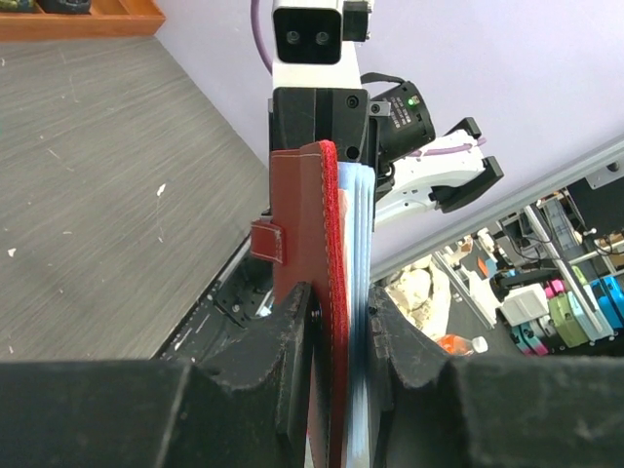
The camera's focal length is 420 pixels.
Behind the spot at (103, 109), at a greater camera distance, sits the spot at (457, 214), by 231 mm.
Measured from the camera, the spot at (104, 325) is 508 mm away.
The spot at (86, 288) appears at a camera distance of 512 mm.
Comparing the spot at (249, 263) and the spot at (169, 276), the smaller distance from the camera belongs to the spot at (169, 276).
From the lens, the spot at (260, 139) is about 909 mm away.
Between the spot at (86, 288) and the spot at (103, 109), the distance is 296 mm.
